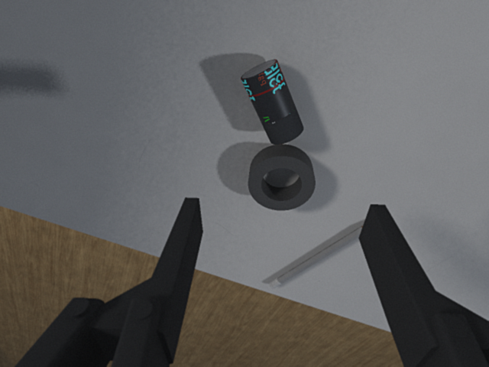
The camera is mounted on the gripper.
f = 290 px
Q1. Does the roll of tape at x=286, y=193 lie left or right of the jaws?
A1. That's right.

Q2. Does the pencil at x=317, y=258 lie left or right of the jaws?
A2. That's right.

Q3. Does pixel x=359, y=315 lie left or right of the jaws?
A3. That's right.

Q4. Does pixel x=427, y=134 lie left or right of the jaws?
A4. That's right.

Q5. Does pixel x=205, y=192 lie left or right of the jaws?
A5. That's left.

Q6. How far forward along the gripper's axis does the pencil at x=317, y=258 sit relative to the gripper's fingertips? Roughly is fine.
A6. Around 11 centimetres forward.

